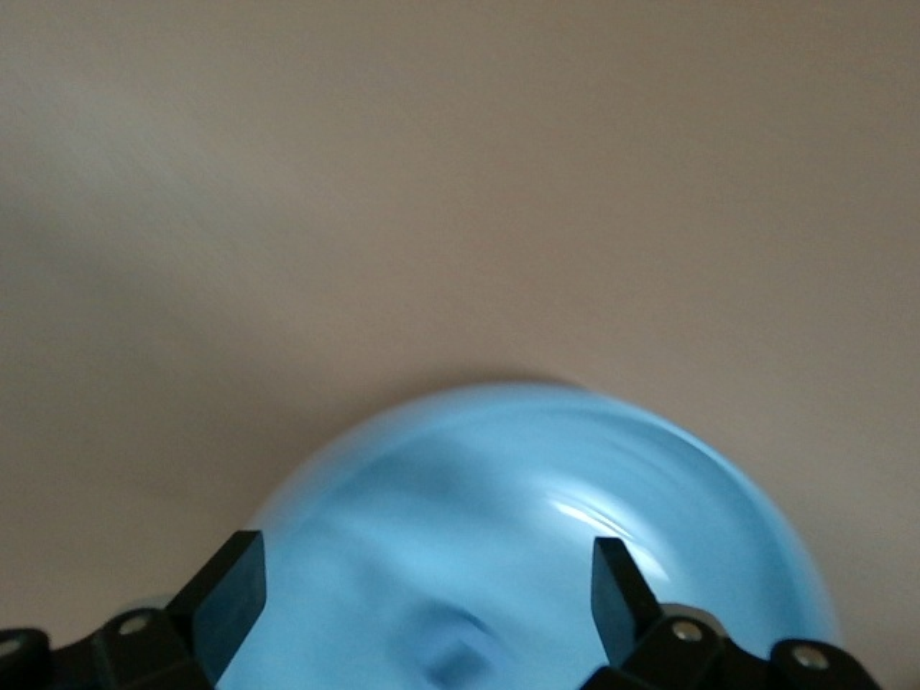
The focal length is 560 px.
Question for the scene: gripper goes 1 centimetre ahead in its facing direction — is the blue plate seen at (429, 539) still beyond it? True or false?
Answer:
true
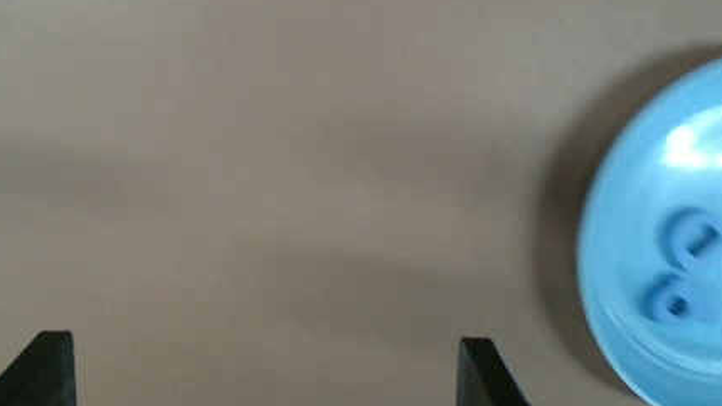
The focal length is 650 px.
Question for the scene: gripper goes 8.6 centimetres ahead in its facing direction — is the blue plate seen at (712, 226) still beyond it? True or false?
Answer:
true
